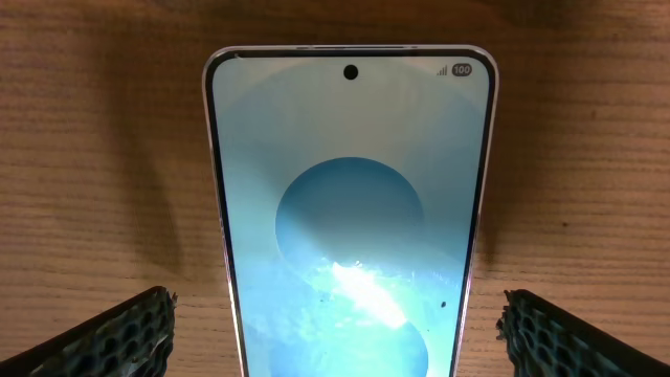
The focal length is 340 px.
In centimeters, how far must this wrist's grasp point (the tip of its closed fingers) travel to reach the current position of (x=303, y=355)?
2.3

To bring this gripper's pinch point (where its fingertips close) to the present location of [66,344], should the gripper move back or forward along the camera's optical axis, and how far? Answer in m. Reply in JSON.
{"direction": "back", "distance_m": 0.036}

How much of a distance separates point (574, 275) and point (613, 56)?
6.6cm

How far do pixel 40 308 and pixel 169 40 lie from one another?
94mm

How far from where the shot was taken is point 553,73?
0.285 ft

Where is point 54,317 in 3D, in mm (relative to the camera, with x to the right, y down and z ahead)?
(-91, 41, 108)

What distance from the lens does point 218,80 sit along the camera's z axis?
0.079m

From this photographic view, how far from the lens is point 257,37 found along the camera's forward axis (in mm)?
82

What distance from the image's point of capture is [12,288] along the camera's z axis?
104 millimetres

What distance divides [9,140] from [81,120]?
2.0 cm

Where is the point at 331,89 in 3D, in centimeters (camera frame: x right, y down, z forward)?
(-0.2, -2.4, 8.1)

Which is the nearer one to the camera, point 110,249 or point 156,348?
point 156,348

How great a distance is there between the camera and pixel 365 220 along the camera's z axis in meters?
0.091

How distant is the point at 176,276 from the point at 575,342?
10.6 cm

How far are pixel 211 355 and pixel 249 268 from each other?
0.043 metres

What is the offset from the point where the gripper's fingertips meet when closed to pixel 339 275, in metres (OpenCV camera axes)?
(0.001, -0.009, 0.001)

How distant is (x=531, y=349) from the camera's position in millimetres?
87

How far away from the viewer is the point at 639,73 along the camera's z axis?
0.287ft

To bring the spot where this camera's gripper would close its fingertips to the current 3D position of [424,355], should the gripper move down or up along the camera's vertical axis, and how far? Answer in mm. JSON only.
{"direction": "down", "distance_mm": 19}

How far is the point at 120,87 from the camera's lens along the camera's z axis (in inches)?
3.36

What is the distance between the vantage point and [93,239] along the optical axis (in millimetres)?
99

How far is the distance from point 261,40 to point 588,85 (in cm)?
8.5

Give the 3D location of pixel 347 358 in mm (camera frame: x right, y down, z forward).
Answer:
(3, 53, 106)
